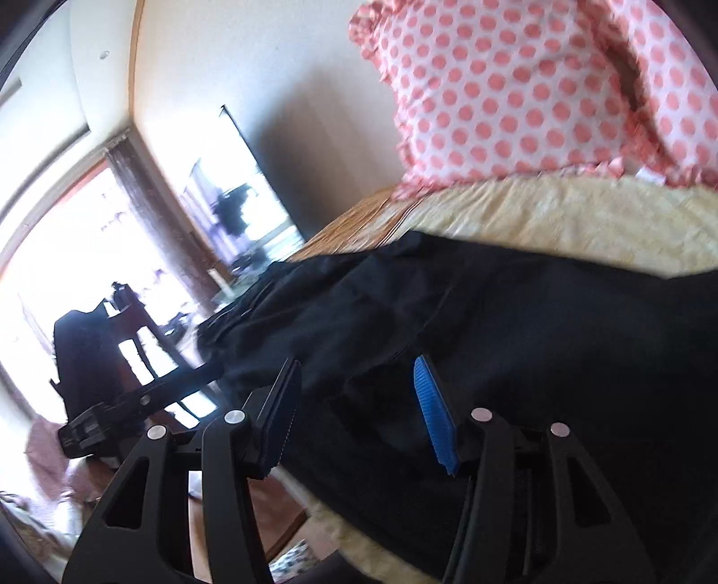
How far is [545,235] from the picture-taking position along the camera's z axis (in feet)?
0.74

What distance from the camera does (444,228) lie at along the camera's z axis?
1.102 ft

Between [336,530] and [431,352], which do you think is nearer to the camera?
[336,530]

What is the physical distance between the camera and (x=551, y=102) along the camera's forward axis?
247 millimetres

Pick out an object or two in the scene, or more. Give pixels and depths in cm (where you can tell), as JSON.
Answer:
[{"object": "chair", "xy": [90, 351]}, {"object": "pants", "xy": [516, 360], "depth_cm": 14.1}]

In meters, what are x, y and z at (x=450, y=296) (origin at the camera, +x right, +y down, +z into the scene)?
(0.073, 0.003, 0.210)

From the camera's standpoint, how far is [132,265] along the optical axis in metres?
2.31

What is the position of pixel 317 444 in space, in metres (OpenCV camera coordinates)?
(-0.027, 0.100, 0.161)

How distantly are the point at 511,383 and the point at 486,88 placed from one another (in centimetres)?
41.8

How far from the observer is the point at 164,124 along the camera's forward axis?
116.1 centimetres

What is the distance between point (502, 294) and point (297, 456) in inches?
7.17

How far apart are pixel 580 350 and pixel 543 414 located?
46mm

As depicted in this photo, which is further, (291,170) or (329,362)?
(291,170)

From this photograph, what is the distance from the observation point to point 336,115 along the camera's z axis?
67.2 centimetres

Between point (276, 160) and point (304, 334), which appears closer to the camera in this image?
point (304, 334)

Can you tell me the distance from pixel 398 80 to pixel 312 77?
0.35 metres

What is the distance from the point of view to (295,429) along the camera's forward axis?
0.587ft

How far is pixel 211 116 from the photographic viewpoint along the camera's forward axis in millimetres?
930
